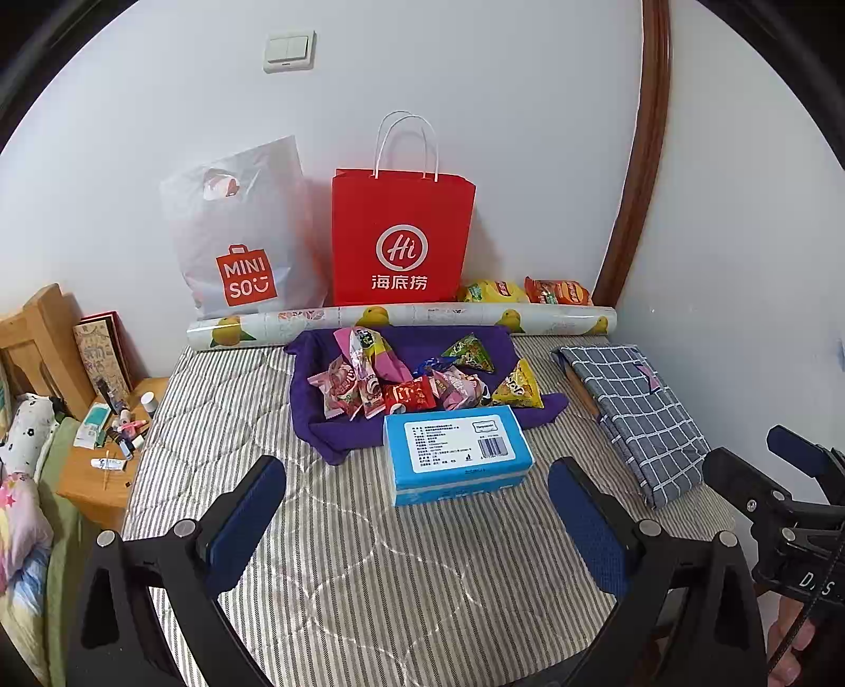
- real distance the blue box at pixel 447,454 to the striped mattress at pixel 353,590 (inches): 7
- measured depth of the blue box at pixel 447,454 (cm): 33
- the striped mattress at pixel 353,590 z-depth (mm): 257
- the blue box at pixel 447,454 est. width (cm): 10
